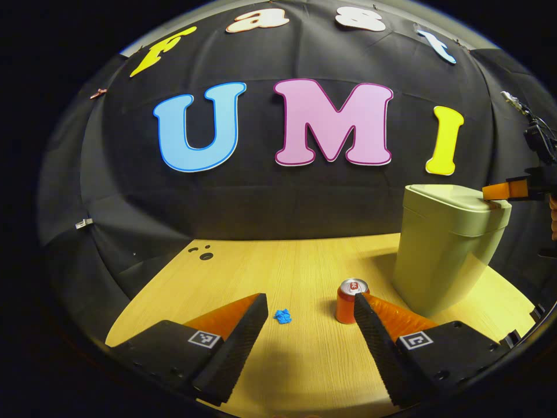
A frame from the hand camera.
Seen from the camera, point <353, 204> lies at a depth of 0.593 m.
As the crow flies, the blue crumpled paper at pixel <282, 316> to point <375, 301> is 0.296 m.
As the crow flies, the wooden table at pixel <263, 273> to the pale green plastic bin at pixel <448, 249> is 0.483 m.
In the comparison between the pale green plastic bin at pixel <448, 249> and the blue crumpled paper at pixel <282, 316>, the closer to the camera is the pale green plastic bin.
Between the wooden table at pixel <263, 273> and point <376, 327>, the object deeper in the scene is the wooden table at pixel <263, 273>.
Point <306, 101> appears at a camera distance of 0.462 m.
Relative to the camera, point <375, 301> sits at a depth of 0.117 m.
Seen from the camera, point <323, 334> lies at a depth of 0.288 m.
